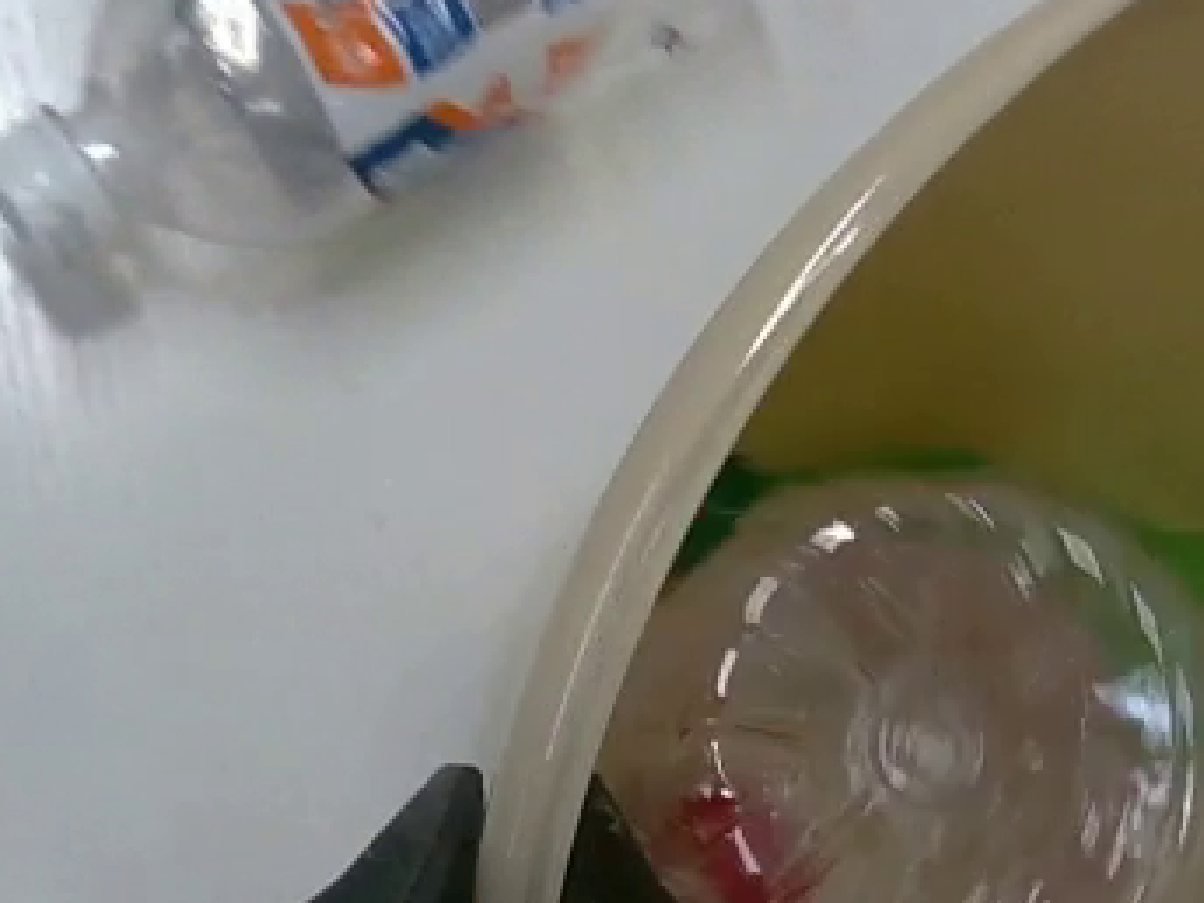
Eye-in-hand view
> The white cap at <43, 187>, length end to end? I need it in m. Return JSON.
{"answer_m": 0.031}
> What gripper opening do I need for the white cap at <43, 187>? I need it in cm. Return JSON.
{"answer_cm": 2.0}
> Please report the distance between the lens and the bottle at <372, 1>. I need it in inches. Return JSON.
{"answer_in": 10.4}
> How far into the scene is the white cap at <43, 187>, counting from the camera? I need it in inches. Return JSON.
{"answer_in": 10.4}
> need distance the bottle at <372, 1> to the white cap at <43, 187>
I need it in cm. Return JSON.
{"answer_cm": 7.3}
